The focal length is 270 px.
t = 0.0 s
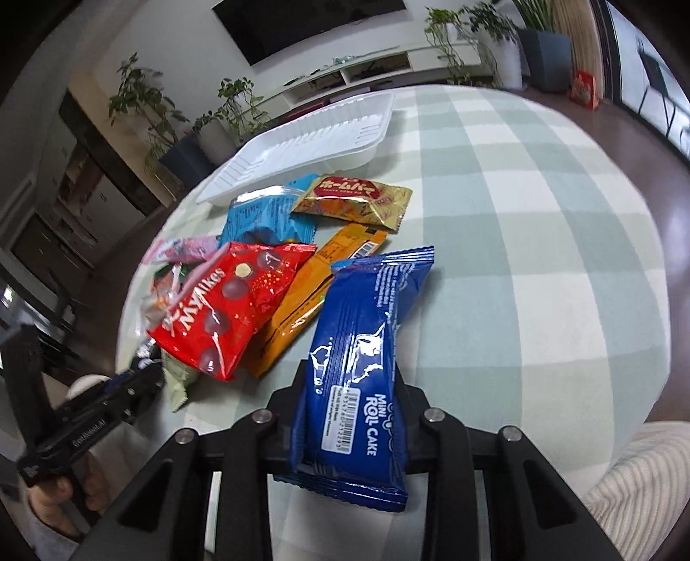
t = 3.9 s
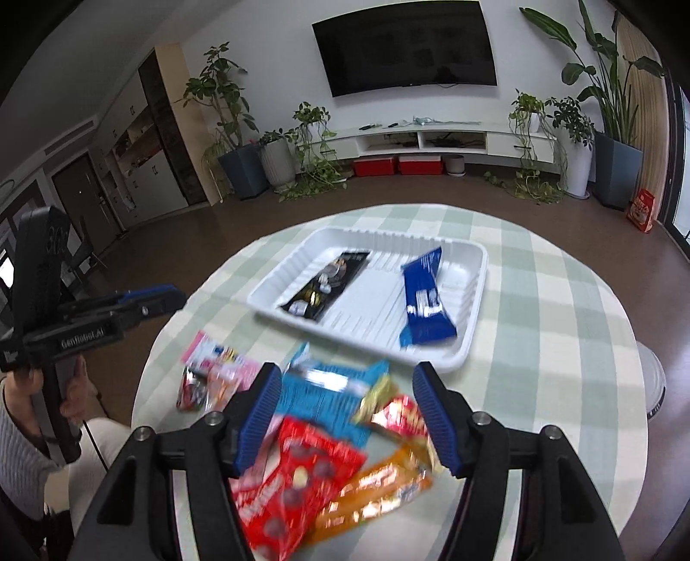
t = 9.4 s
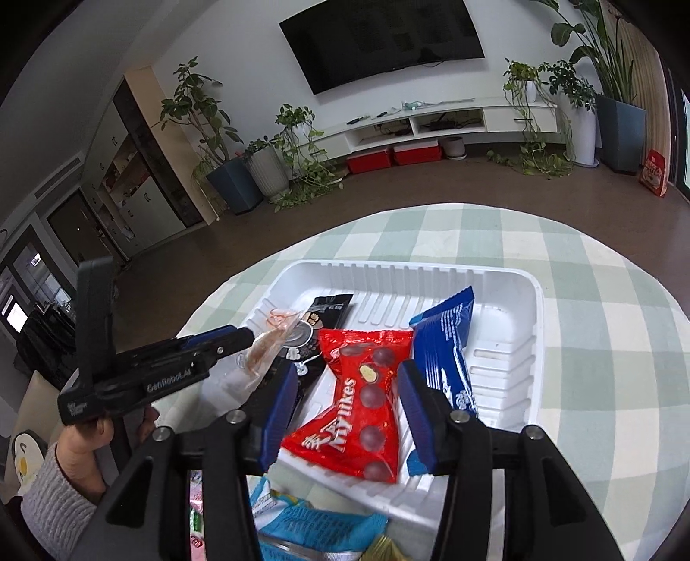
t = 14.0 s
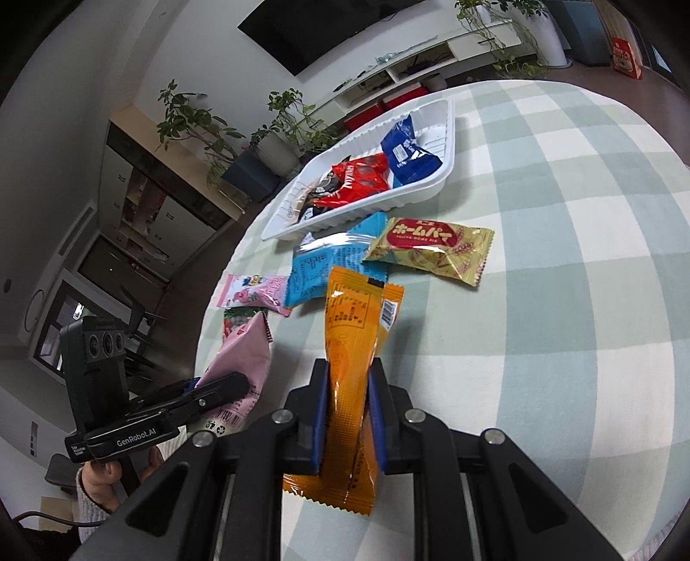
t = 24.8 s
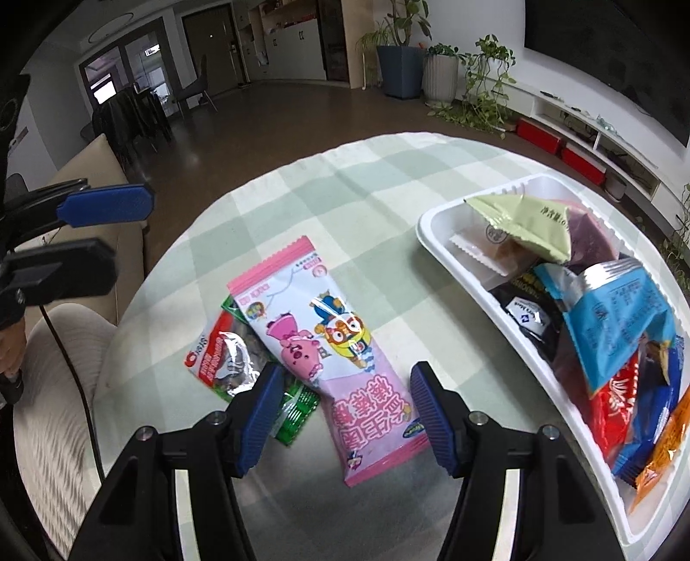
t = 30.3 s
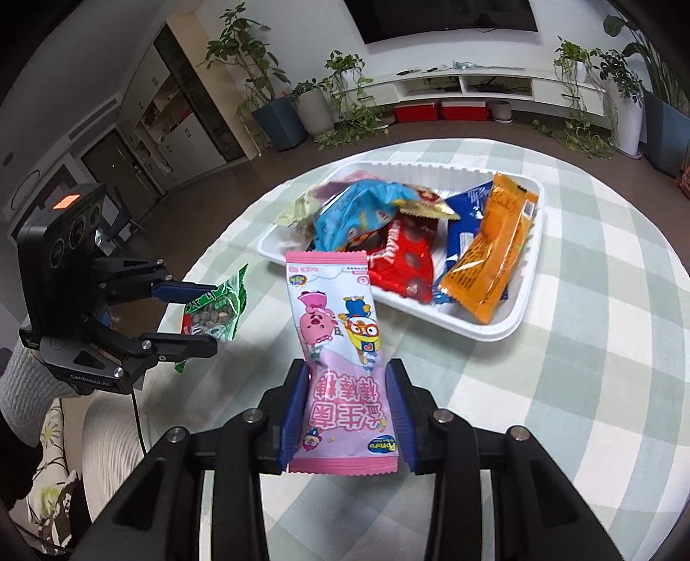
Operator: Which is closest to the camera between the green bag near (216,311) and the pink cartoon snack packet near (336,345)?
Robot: the pink cartoon snack packet
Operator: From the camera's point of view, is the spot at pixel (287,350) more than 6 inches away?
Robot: yes
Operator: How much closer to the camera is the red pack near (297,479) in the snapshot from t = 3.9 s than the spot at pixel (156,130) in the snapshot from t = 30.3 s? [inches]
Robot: 103.6 inches
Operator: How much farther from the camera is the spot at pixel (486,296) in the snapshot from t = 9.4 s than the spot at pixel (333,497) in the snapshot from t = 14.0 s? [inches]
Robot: 4.0 inches
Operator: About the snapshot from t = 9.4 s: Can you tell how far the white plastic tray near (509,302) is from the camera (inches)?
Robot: about 7.2 inches
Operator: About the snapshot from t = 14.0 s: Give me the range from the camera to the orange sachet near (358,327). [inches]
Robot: about 5.1 inches
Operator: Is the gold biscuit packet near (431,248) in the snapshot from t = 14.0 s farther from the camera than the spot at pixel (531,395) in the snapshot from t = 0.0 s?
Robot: yes
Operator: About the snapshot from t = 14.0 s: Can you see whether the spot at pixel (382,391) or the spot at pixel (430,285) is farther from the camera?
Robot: the spot at pixel (430,285)
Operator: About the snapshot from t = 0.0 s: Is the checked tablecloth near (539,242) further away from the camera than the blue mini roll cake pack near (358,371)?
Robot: yes
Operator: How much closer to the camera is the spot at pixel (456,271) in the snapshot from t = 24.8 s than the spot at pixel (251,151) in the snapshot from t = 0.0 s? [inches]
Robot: 9.7 inches
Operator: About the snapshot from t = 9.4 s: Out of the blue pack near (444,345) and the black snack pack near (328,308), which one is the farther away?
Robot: the black snack pack
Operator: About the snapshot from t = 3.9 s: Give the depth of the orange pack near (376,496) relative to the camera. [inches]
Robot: about 6.1 inches
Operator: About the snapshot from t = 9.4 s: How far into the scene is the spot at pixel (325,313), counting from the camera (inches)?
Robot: about 10.2 inches
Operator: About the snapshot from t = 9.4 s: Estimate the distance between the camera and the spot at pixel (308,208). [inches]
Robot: about 70.6 inches
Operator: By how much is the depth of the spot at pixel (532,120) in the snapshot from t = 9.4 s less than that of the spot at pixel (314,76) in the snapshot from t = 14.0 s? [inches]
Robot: 22.1 inches
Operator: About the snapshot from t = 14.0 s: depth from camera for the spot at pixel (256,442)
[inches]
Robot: about 2.6 inches
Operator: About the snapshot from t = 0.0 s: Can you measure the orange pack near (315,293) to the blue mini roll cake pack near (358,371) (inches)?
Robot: about 2.8 inches
